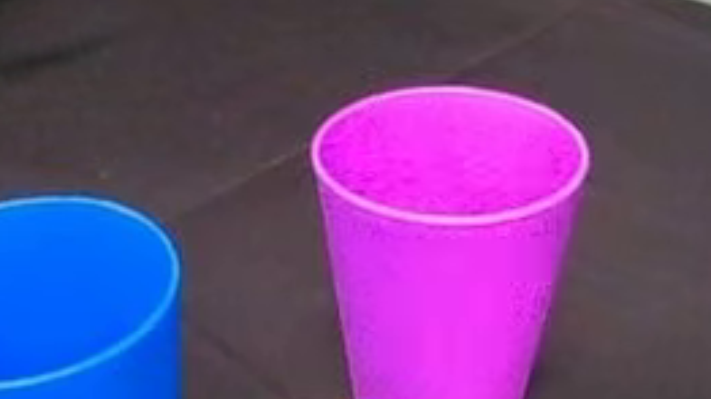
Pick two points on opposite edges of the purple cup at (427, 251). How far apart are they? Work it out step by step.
Actual size ≈ 5.5 cm
Endpoints: (325, 221), (554, 288)
Size in the image = √((554 - 325)² + (288 - 221)²) = 239 px
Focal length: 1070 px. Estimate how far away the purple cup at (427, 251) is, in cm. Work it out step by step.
Distance = focal length · actual size / size in the image = 1070 · 5.5 / 239 = 24.6 cm
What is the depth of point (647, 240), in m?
0.359
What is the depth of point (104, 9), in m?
0.537
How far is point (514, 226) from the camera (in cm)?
22.4
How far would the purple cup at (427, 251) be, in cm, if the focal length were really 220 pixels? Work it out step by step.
Distance = focal length · actual size / size in the image = 220 · 5.5 / 239 = 5.1 cm
